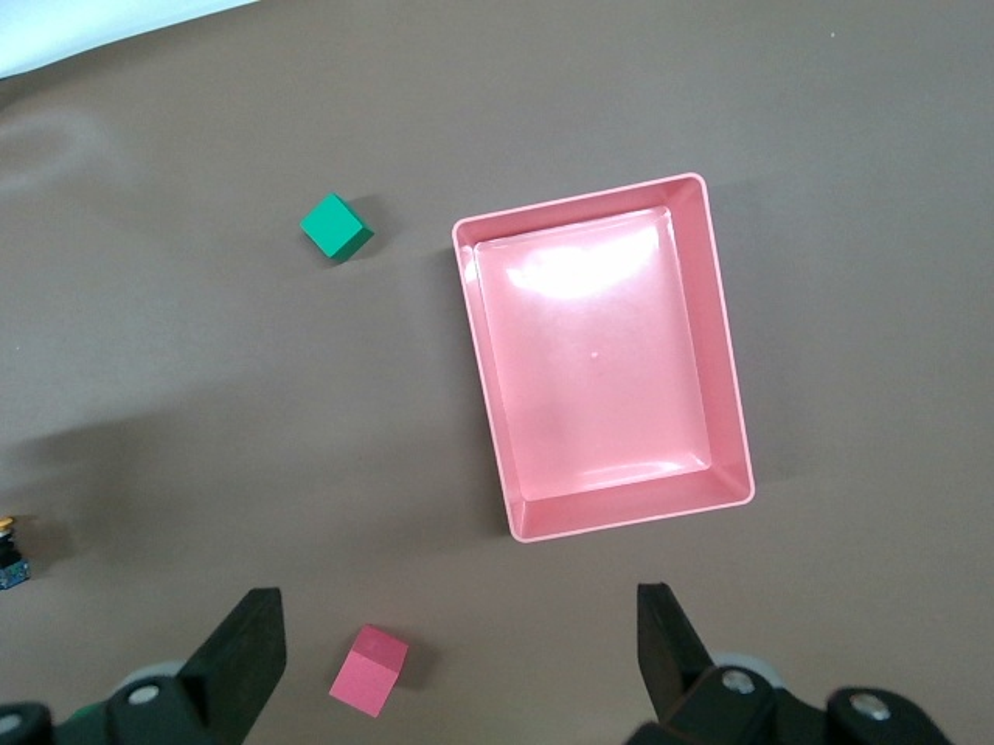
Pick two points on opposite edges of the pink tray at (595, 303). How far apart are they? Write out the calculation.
Real size: about 25.2 cm
Opposite edges: (482, 381), (728, 336)
Size in the image = sqrt((728 - 482)^2 + (381 - 336)^2) = 250 px
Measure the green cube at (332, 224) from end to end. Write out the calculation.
Real size: about 5.9 cm
Opposite edges: (315, 207), (357, 249)
Size in the image = sqrt((357 - 315)^2 + (249 - 207)^2) = 59 px
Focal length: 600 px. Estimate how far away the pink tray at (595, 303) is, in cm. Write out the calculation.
Distance from the camera = focal length * real size / size in the image = 600 * 25.2 / 250 = 60.5 cm
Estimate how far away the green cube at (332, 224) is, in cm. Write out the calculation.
Distance from the camera = focal length * real size / size in the image = 600 * 5.9 / 59 = 60.0 cm
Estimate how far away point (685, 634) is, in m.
0.120
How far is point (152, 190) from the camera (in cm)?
67.2
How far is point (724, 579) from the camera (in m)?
0.690
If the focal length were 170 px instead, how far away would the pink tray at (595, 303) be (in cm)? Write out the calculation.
Distance from the camera = focal length * real size / size in the image = 170 * 25.2 / 250 = 17.1 cm
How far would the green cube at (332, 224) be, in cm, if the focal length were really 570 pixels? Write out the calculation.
Distance from the camera = focal length * real size / size in the image = 570 * 5.9 / 59 = 57.0 cm
